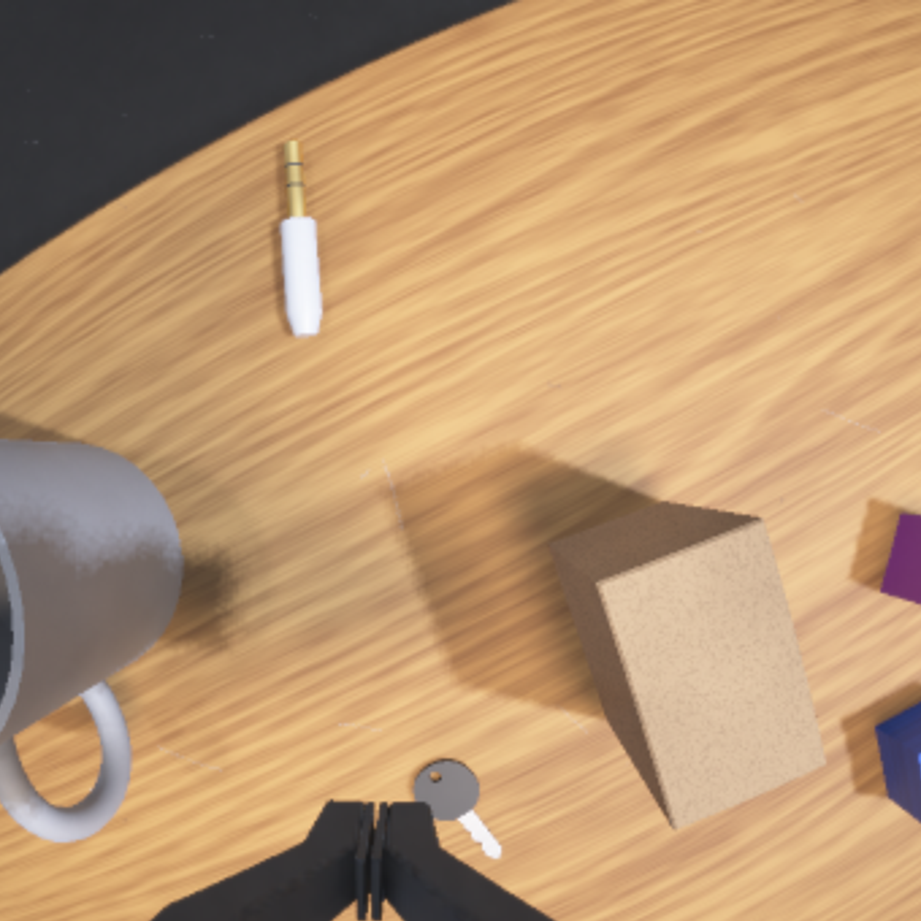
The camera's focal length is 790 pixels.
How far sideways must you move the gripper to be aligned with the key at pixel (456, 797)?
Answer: Probably 1.9 cm to the right.
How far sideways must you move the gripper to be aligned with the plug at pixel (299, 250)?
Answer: Probably 3.2 cm to the left.
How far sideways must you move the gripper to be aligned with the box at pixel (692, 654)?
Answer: Probably 6.9 cm to the right.
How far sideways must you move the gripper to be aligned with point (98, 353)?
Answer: Probably 10.6 cm to the left.
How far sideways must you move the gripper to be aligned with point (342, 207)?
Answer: Probably 1.9 cm to the left.
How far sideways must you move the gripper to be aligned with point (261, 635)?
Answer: Probably 4.6 cm to the left.
